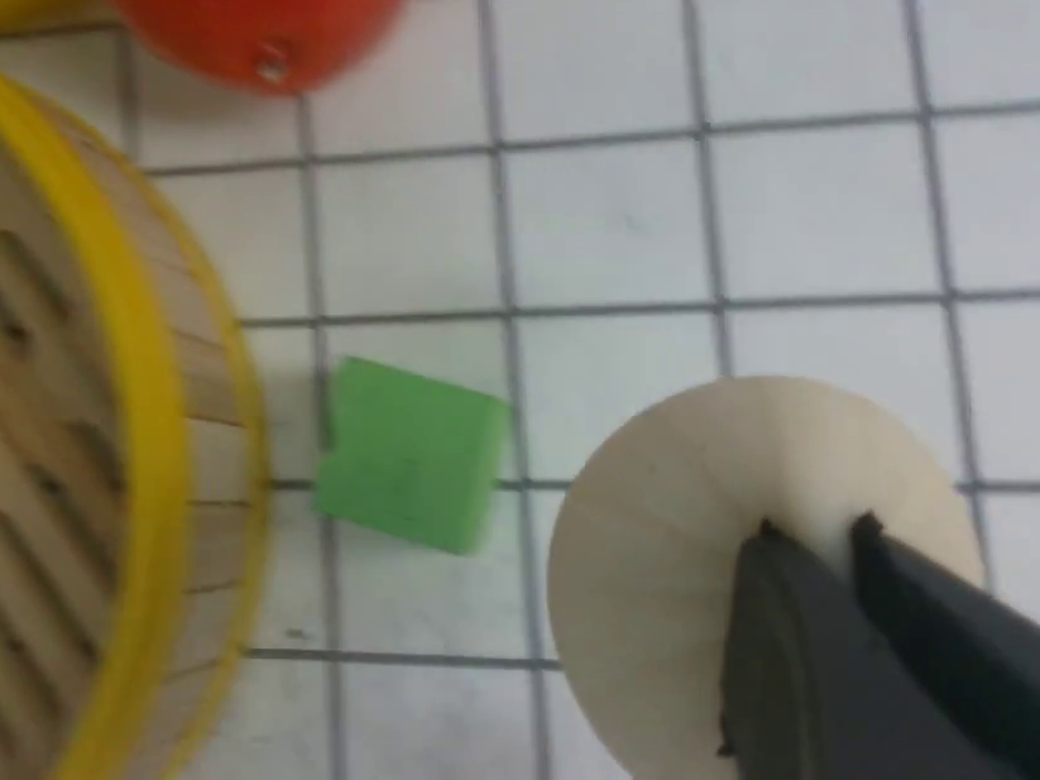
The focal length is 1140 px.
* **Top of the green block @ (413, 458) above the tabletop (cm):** 3.4
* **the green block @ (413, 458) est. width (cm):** 3.6
